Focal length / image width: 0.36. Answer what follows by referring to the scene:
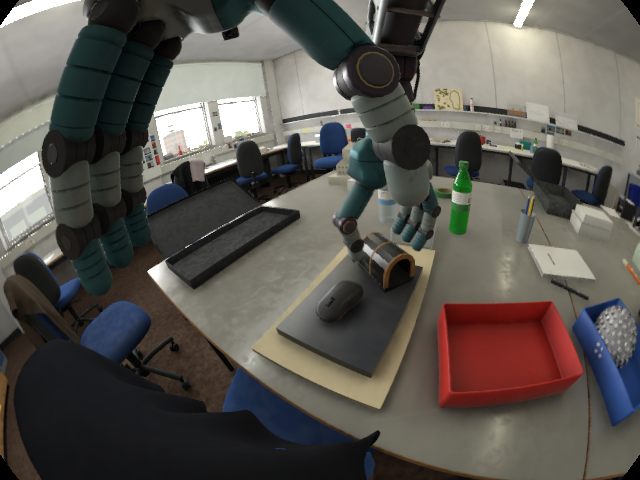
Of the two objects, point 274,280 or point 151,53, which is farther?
point 274,280

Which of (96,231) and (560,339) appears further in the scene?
(560,339)

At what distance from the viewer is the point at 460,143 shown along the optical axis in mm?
2198

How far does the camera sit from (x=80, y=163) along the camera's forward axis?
2.98 inches

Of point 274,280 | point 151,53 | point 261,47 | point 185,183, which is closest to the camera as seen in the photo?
point 151,53

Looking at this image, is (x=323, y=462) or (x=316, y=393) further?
(x=316, y=393)

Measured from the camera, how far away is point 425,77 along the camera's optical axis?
107.93 inches

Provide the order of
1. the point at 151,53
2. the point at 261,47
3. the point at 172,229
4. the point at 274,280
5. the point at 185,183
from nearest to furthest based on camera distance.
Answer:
the point at 151,53, the point at 274,280, the point at 172,229, the point at 185,183, the point at 261,47

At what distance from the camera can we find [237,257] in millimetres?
724

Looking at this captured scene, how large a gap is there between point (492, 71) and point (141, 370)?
491.5 centimetres

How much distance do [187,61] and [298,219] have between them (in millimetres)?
4059

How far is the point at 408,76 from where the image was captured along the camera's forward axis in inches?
10.56

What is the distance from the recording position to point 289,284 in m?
0.582

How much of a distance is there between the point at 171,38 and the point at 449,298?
599 mm

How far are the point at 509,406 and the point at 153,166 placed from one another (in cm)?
399.2

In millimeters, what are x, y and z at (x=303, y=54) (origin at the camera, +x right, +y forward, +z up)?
(-328, 3577, 3685)

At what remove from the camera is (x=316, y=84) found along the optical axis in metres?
3.812

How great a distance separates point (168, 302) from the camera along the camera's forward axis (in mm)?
1635

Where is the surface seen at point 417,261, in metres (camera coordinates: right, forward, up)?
(0.255, 0.568, -0.056)

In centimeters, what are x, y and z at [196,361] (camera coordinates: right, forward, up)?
(-73.9, 112.1, -72.7)

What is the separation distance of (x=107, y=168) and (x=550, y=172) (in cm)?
299.8

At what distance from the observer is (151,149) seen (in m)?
2.630

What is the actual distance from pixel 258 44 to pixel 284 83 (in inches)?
50.10
